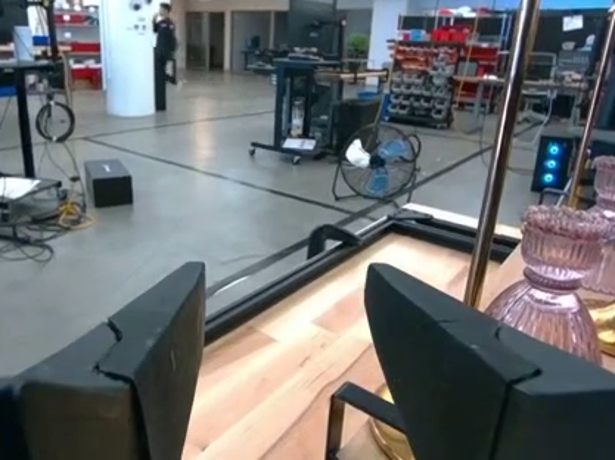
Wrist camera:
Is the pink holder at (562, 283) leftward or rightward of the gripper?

The answer is right.

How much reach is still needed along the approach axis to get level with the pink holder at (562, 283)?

The pink holder at (562, 283): 3.8 in.

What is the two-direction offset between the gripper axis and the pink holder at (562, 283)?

The gripper should go 5.4 in to the right and 2.2 in down.

